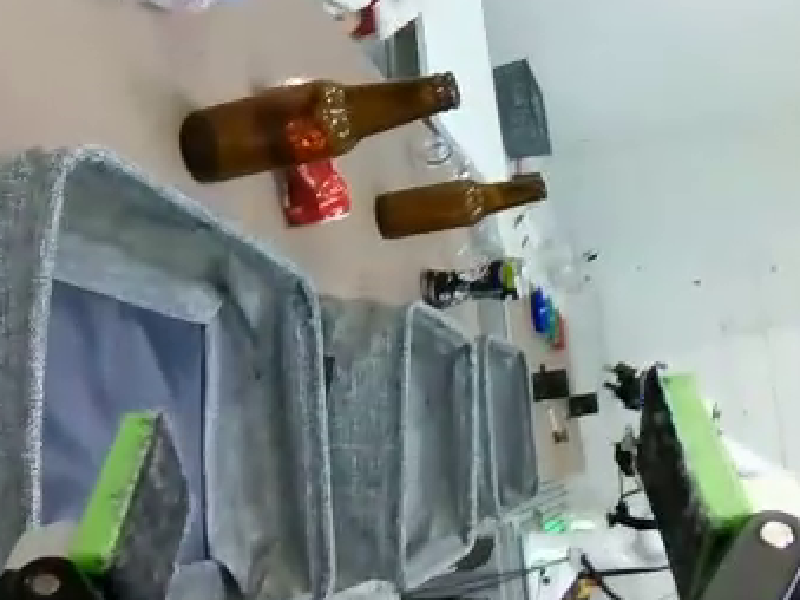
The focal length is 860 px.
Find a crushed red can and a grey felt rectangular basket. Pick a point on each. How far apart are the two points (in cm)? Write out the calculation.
Crushed red can: pixel (315, 190), depth ≈ 71.1 cm
Grey felt rectangular basket: pixel (83, 296), depth ≈ 43.7 cm
Gap across the image ≈ 11.8 cm
Depth gap = 71.1 − 43.7 = 27.4 cm
Distance = √(gap across the image² + depth gap²) = √(11.8² + 27.4²) = 29.8 cm
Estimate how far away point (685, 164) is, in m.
3.444
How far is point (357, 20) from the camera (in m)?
1.003
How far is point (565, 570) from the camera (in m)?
2.100
